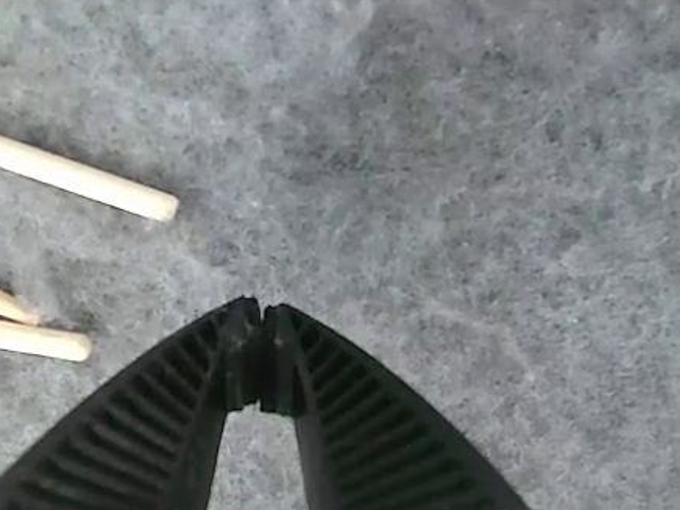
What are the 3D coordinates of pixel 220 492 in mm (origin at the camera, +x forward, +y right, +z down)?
(161, -27, 53)

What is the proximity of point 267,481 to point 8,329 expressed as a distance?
0.064 meters

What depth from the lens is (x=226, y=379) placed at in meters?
0.112

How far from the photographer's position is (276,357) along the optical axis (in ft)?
0.380

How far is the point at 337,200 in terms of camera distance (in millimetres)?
139

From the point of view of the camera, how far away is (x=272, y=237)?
0.142 metres

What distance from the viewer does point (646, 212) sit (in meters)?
0.141

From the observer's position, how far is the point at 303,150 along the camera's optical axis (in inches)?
5.36

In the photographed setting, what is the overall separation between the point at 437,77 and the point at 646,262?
57mm

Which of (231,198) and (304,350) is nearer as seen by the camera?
(304,350)

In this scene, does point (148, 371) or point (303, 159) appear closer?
point (148, 371)

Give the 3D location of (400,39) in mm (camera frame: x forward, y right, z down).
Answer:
(130, 11, -40)

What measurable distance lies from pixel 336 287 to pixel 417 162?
31 millimetres

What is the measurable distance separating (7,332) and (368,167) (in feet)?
0.265

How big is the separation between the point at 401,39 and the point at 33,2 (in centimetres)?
6.9

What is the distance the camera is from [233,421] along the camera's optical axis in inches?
6.11

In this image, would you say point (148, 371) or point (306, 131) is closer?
point (148, 371)

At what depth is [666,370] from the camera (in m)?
0.153

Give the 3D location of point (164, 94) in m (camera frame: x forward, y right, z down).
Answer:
(0.132, -0.034, -0.031)

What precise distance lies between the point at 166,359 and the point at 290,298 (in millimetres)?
42

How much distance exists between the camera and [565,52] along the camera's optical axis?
0.431 feet
